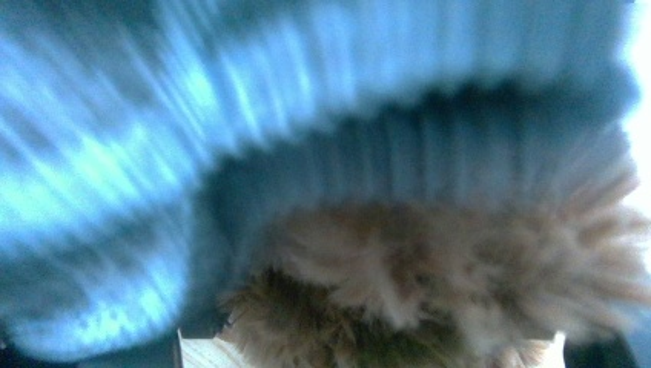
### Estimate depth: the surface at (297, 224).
~6.5 centimetres

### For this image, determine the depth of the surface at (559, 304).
~6.2 centimetres

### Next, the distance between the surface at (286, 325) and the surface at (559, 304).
~5.4 centimetres

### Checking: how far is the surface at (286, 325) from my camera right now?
~7.1 centimetres

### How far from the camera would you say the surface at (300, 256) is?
~6.5 centimetres

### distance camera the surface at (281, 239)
~6.6 centimetres

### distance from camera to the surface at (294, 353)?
~7.1 centimetres

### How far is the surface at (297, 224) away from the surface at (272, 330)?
~2.5 centimetres

